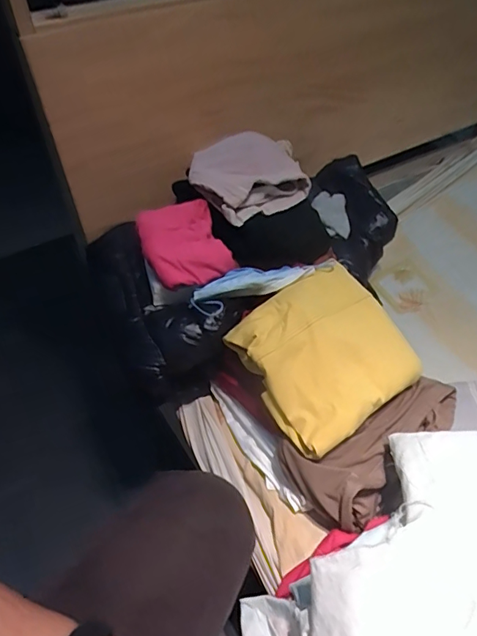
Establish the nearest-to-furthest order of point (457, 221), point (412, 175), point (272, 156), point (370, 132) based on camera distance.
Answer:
1. point (272, 156)
2. point (370, 132)
3. point (457, 221)
4. point (412, 175)

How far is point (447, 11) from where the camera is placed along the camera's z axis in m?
0.900

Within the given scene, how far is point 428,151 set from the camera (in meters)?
1.212

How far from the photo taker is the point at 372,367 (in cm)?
58.9

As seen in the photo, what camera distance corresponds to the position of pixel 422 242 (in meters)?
0.978

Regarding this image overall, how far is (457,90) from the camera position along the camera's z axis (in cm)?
104.6

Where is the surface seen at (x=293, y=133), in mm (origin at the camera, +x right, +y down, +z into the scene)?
(101, -343, 885)

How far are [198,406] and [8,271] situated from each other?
3.119 feet

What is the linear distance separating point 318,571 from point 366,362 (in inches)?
9.99

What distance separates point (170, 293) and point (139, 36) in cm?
32.3

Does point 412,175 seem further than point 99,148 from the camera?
Yes

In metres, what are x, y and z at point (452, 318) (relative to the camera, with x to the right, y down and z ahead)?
(0.385, 0.001, 0.860)

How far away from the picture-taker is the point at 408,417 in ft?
2.050

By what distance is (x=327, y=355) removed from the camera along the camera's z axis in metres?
0.581

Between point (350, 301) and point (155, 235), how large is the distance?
275 mm

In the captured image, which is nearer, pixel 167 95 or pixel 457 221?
pixel 167 95

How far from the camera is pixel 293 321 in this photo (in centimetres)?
58.7

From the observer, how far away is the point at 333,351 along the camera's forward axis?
0.586 m

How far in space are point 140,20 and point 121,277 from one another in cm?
33.5

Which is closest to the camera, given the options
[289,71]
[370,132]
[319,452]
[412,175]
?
[319,452]

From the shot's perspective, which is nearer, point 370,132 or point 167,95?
point 167,95

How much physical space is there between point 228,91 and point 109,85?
0.707ft

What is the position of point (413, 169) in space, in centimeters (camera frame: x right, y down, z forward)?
(43.2, -36.7, 118.3)
